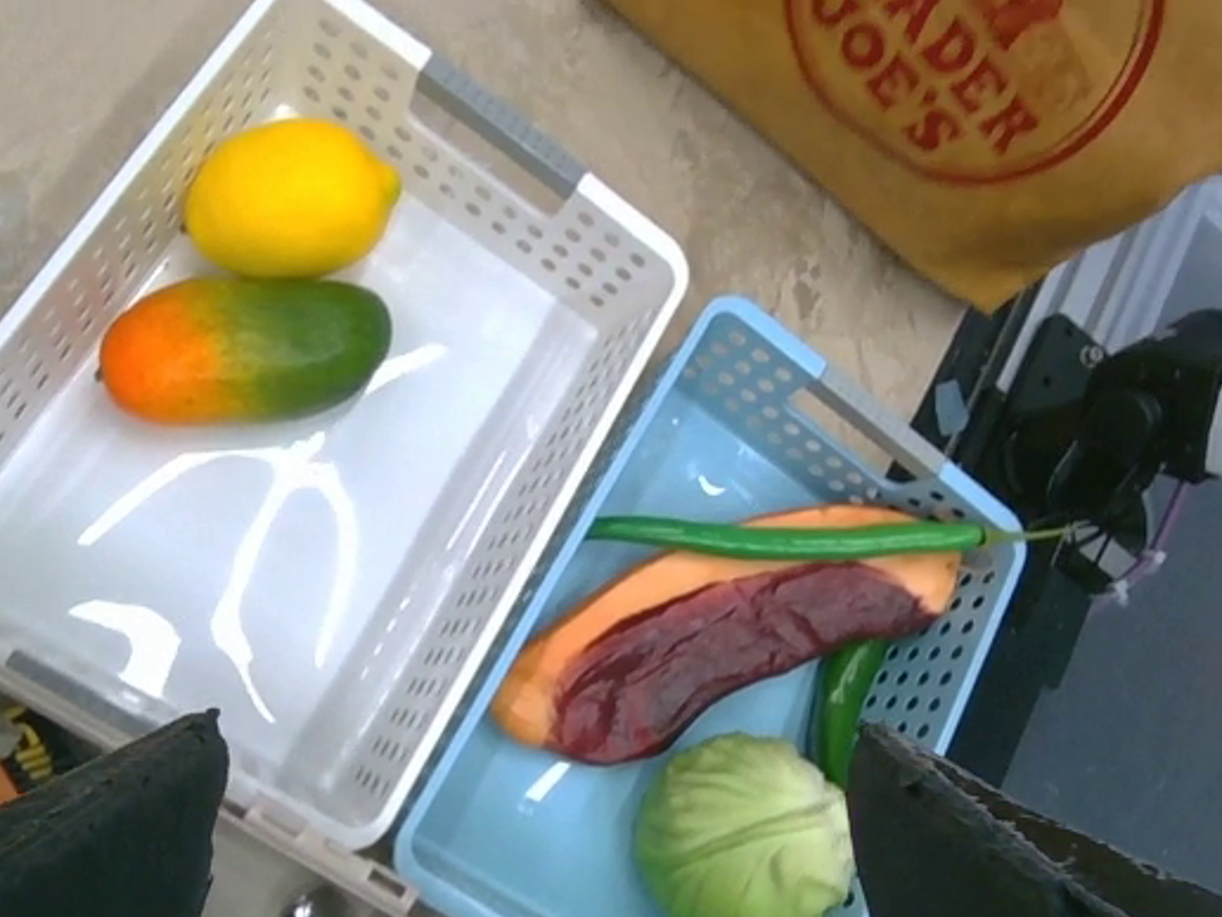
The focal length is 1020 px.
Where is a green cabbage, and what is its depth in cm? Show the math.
Position in the image: (740, 842)
Edges: (670, 916), (816, 770)
Apparent size = sqrt((816 - 670)**2 + (916 - 770)**2) = 206 px
Actual size ~ 9.3 cm
Depth = focal length * actual size / apparent size = 1020 * 9.3 / 206 = 46.0 cm
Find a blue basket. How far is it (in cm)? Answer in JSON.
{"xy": [740, 439], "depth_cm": 55.0}
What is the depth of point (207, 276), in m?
0.448
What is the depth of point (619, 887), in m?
0.495
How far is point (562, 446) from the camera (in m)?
0.464
